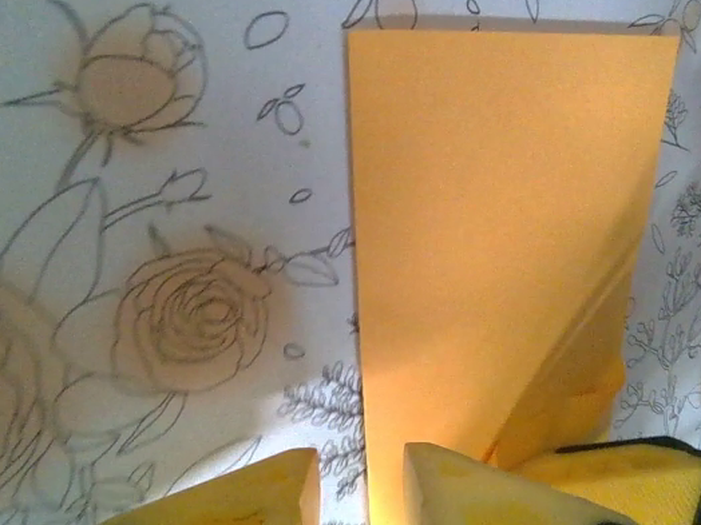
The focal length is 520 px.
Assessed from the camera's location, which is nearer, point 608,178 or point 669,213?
point 608,178

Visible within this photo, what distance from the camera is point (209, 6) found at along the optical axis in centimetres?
7.9

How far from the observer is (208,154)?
84 mm

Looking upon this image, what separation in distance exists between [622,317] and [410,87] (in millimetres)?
106

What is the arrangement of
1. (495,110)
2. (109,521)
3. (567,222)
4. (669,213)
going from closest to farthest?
(109,521)
(495,110)
(567,222)
(669,213)

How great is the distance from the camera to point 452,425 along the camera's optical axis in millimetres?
131

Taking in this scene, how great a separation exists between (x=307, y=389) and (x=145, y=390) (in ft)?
0.10

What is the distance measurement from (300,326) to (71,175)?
0.153 feet

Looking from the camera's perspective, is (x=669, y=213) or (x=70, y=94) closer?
(x=70, y=94)

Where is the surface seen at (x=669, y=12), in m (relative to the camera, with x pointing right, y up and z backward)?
(0.083, 0.065, -0.136)

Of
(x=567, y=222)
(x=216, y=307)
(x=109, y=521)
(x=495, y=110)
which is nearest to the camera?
(x=109, y=521)

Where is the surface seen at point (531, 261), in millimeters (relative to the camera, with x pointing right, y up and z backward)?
(46, 0, -130)

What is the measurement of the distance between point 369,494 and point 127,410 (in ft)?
0.20

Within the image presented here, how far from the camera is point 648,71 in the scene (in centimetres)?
13.7

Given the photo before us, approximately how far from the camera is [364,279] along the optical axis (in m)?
0.10

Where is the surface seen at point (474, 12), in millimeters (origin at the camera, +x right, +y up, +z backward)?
(25, 49, -104)

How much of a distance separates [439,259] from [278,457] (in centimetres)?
5.4

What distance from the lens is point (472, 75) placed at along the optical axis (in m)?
0.11

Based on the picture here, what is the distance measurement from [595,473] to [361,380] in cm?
7.5

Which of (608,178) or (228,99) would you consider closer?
(228,99)

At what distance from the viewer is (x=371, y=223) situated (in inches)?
4.05

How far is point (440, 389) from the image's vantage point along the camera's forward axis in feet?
0.41

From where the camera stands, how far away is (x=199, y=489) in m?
0.07
